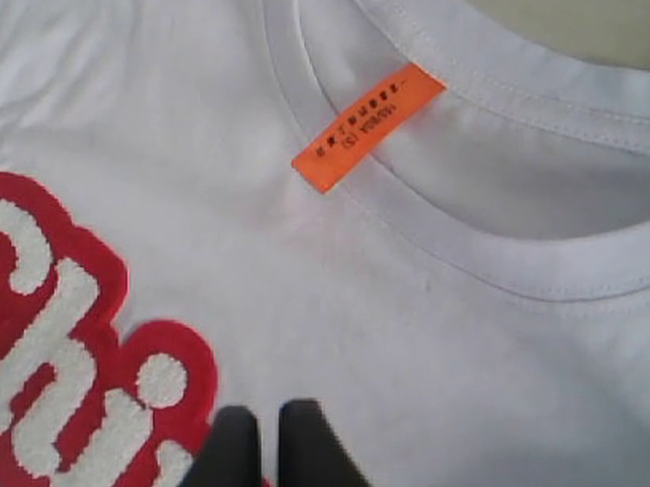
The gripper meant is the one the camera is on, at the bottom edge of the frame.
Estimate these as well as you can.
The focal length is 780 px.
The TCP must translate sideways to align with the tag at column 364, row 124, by 3 cm right.
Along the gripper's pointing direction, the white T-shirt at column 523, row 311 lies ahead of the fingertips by 10 cm.
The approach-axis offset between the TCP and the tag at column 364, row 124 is 13 cm.
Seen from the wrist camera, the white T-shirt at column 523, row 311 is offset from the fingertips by 7 cm right.
